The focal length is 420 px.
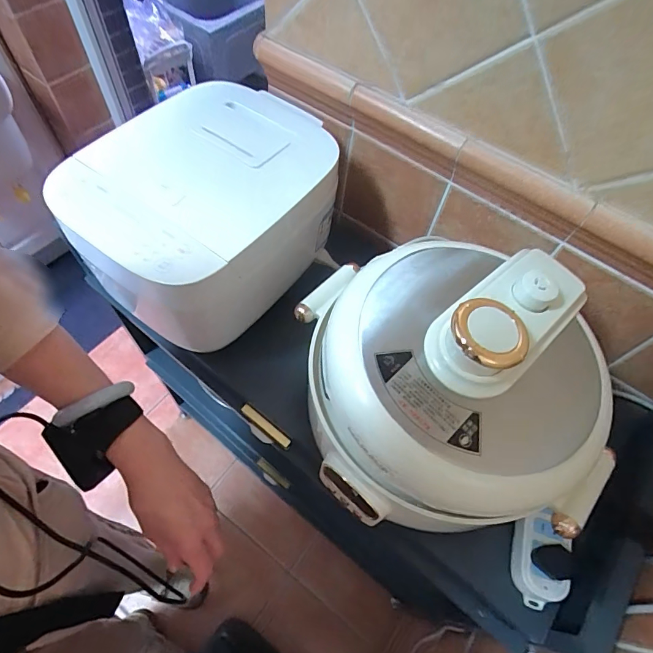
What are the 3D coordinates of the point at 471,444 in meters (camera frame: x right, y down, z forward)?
(0.109, 0.088, 0.316)

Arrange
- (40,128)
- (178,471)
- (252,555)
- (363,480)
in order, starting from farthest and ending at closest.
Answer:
(40,128) → (252,555) → (178,471) → (363,480)

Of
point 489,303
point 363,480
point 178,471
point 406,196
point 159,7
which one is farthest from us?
point 159,7

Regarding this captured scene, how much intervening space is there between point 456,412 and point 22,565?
383 millimetres

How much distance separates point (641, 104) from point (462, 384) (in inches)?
11.44

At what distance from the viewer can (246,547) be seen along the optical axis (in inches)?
42.01

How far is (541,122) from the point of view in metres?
0.43

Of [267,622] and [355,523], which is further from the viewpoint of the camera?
[267,622]

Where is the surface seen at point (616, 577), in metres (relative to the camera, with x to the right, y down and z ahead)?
(0.295, 0.255, 0.430)

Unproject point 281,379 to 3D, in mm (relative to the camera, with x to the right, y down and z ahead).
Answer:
(-57, 68, 534)

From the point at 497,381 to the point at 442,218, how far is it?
1.028ft

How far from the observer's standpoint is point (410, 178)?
1.845 feet

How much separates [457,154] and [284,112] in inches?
8.87

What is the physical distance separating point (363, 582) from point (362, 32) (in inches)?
44.26

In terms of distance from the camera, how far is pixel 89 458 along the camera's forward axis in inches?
15.58

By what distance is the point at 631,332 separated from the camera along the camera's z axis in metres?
0.52

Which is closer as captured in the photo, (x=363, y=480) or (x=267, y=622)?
(x=363, y=480)

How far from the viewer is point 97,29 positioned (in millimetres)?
1060

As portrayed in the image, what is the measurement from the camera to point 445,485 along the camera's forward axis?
0.33m

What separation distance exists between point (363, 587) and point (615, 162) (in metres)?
1.04

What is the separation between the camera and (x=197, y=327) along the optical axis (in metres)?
0.47

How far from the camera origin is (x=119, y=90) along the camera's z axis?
1.17m

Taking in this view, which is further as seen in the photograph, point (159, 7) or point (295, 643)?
point (159, 7)
